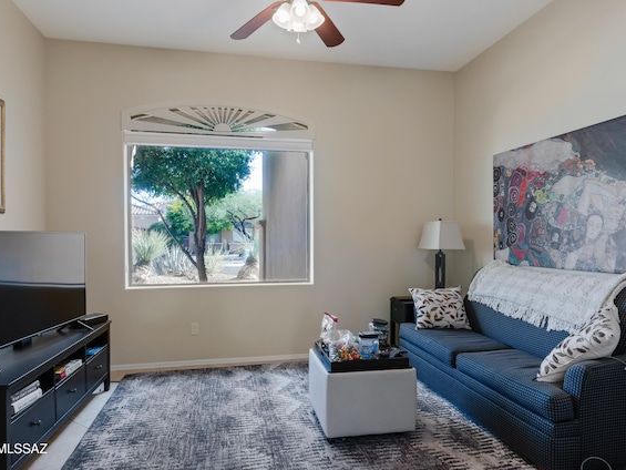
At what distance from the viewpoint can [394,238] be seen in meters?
4.23

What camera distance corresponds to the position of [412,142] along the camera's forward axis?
428 cm

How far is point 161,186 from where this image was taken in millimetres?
3858

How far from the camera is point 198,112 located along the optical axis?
378 centimetres

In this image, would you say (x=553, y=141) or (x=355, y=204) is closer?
(x=553, y=141)

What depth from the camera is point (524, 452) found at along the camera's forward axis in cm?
214

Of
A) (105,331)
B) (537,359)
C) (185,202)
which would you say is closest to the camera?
(537,359)

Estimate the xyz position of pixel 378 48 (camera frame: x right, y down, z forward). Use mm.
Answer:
(613, -1755, 3740)

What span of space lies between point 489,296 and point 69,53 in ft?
13.9

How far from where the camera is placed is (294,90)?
3978 millimetres

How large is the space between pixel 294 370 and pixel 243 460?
4.73 feet

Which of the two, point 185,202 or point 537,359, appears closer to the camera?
point 537,359

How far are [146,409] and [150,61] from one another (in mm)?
3005

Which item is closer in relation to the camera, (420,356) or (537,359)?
(537,359)

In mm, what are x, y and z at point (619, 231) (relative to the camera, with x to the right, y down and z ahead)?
(1929, -25, 2527)

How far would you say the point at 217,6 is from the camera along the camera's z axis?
3.00m

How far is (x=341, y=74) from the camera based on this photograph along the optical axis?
4.08 meters

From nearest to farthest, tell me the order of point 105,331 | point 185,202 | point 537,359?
point 537,359 → point 105,331 → point 185,202

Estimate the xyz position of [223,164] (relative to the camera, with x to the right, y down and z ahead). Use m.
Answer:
(-0.91, -0.71, 3.99)

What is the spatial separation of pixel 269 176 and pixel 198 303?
1.45 meters

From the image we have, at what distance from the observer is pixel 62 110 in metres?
3.55

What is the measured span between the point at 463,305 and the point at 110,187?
337cm

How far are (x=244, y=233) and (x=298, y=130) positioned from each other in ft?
3.87
